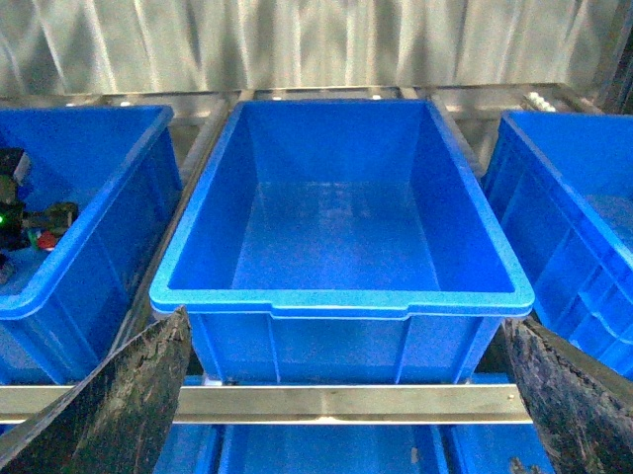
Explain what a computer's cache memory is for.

Cache memory keeps frequently used data close to the processor so it can be reached quickly.

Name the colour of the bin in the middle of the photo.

Blue

What's the camera depth reading for the box seen at (341, 297) (cm)? No need to be exact.

35 centimetres.

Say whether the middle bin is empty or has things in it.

The middle bin is empty.

Of the point at (256, 90) and the point at (211, 227), which lies nearer to the camera?

The point at (211, 227).

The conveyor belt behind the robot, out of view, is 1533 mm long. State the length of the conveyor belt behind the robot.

1533 mm

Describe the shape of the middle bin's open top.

The open top is roughly rectangular.

